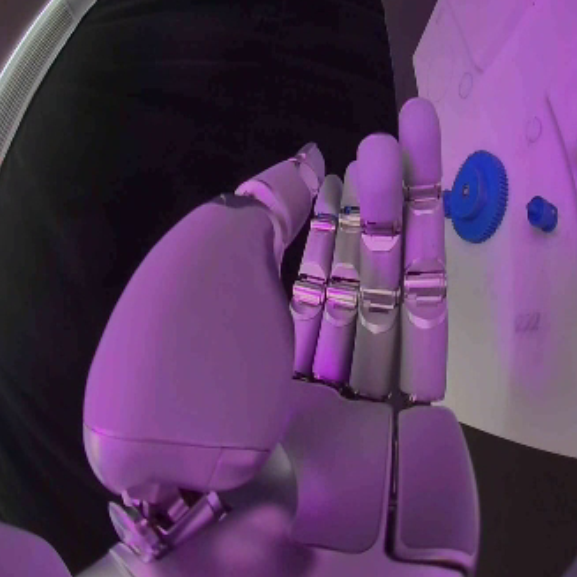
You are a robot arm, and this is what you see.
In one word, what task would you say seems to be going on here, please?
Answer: Assembly
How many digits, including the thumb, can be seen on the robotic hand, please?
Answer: There are five digits on the hand, counting the thumb.
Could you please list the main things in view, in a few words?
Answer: Robotic hand, blue plastic parts, pale surface, dark cloth
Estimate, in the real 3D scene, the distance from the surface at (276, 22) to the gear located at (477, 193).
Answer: Around 0.960 meters
